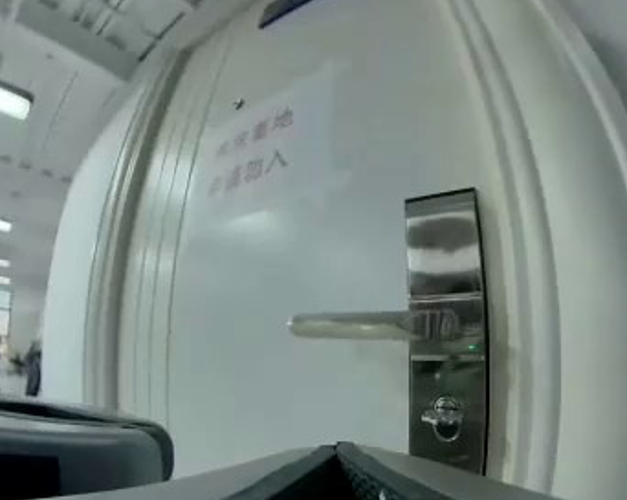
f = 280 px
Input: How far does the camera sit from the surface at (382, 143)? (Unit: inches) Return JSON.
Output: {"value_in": 12.6}
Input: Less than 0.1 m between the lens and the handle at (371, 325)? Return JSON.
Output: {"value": false}
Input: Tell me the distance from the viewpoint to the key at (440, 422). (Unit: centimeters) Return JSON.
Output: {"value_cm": 18.6}
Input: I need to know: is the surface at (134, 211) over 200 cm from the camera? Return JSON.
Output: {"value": false}
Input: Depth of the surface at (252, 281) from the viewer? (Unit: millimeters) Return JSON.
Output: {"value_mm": 358}
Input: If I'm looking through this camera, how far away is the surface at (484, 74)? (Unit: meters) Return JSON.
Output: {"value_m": 0.247}
